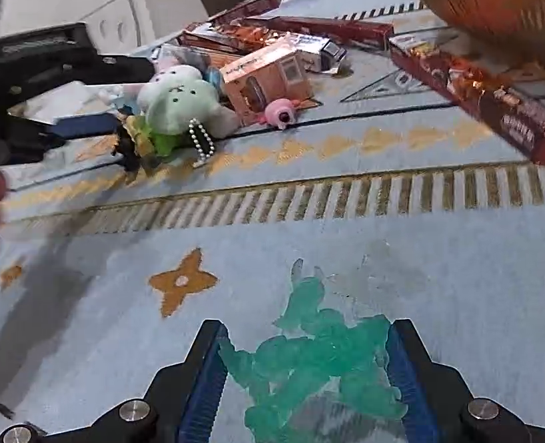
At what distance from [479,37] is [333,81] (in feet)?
0.38

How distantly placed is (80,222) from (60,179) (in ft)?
0.39

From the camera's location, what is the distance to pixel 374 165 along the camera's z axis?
0.21 metres

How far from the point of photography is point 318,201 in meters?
0.21

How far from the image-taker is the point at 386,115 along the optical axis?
0.802 ft

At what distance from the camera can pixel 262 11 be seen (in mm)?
398

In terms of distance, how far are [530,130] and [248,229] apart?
15.4 cm

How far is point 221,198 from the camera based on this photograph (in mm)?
249

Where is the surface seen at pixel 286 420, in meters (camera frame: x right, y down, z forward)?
(0.003, 0.055, 0.105)

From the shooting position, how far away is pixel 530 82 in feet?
0.70

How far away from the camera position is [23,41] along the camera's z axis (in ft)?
0.59

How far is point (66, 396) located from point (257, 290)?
119 mm

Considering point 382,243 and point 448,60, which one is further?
point 448,60

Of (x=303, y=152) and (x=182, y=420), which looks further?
(x=303, y=152)

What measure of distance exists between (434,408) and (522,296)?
0.267 feet

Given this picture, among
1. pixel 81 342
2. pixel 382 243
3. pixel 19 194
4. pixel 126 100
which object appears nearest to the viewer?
pixel 382 243

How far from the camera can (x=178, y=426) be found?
75 millimetres

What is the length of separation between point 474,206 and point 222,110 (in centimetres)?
18.7

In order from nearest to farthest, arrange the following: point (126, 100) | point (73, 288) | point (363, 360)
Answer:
point (363, 360) → point (73, 288) → point (126, 100)

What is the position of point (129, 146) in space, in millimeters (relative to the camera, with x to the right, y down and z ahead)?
(-119, -61, 323)

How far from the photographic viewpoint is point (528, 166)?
172mm

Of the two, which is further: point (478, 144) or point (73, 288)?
point (73, 288)

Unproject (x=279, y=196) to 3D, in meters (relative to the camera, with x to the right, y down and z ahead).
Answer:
(0.004, -0.014, 0.228)
